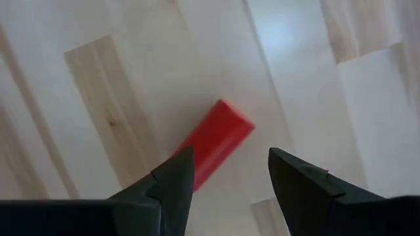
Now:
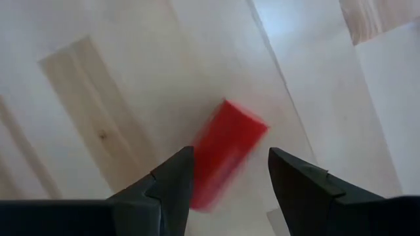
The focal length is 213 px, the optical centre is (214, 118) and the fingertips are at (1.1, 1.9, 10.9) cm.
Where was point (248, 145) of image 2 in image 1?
[235, 140]
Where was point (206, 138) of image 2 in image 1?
[201, 133]
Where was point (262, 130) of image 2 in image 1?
[250, 129]
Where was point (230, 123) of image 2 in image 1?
[223, 121]
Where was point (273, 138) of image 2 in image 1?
[258, 136]
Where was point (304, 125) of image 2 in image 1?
[287, 127]
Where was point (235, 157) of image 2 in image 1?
[225, 151]
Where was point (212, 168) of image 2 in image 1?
[205, 158]
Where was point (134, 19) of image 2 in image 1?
[150, 23]
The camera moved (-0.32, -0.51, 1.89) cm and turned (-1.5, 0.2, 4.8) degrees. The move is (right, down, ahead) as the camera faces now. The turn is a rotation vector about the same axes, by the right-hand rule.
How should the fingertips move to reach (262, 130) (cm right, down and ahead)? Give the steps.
In image 1: (250, 129)
Lens distortion: small, but there's too little parallax to triangulate reliably
Depth: about 11.3 cm
Right of the camera = (x - centre x) * depth / focal length = (262 - 214) * 11.3 / 213 = 2.5 cm
Down from the camera = (y - centre y) * depth / focal length = (130 - 118) * 11.3 / 213 = 0.6 cm
From the fingertips = (right, down, depth) - fingertips = (2.5, 0.6, 11.3) - (1.1, 1.9, 10.9) = (1.4, -1.3, 0.4) cm
Would closing now pinch that exact spot? maybe
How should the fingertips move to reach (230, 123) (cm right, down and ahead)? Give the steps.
In image 1: (223, 121)
Lens distortion: small
With the camera's turn undone = (223, 121) rotated by (1.5, -0.2, -4.8) degrees = (222, 115)
Shift in x = 222 - 230 = -8 px, too small to triangulate
Depth: about 11.2 cm
Right of the camera = (x - centre x) * depth / focal length = (230 - 214) * 11.2 / 213 = 0.8 cm
Down from the camera = (y - centre y) * depth / focal length = (123 - 118) * 11.2 / 213 = 0.3 cm
From the fingertips = (right, down, depth) - fingertips = (0.8, 0.3, 11.2) - (1.1, 1.9, 10.9) = (-0.3, -1.6, 0.3) cm
Would closing now pinch that exact spot? maybe
